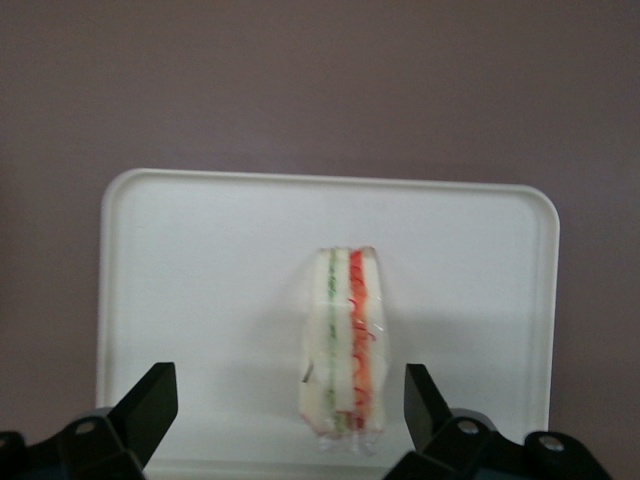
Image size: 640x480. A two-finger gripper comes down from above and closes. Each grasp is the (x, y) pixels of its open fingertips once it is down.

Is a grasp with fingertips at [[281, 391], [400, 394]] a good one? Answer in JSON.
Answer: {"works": true}

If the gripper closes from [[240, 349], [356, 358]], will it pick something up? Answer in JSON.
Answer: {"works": false, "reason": "finger_hits_object"}

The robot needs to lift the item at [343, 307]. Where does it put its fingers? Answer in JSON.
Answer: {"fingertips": [[300, 367], [396, 377]]}

